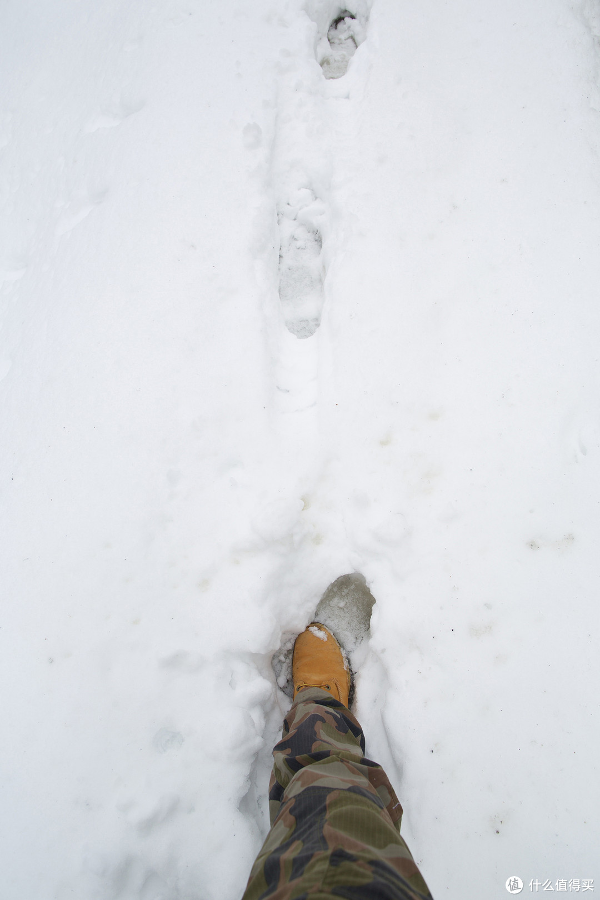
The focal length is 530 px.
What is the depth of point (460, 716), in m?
0.824
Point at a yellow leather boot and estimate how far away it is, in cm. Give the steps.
Pixel: (320, 663)
Endpoints: (305, 631), (344, 705)
Size in the image = √((344 − 305)² + (705 − 631)²) = 84 px
True size ≈ 14.8 cm
Depth = focal length × true size ÷ size in the image = 530 × 14.8 ÷ 84 = 93.4 cm
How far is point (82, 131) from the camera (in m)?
1.119
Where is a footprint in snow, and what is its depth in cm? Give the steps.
Pixel: (300, 265)
Endpoints: (300, 191), (302, 336)
Size in the image = √((302 − 300)² + (336 − 191)²) = 145 px
True size ≈ 29.5 cm
Depth = focal length × true size ÷ size in the image = 530 × 29.5 ÷ 145 = 107.8 cm
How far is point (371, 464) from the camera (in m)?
0.937
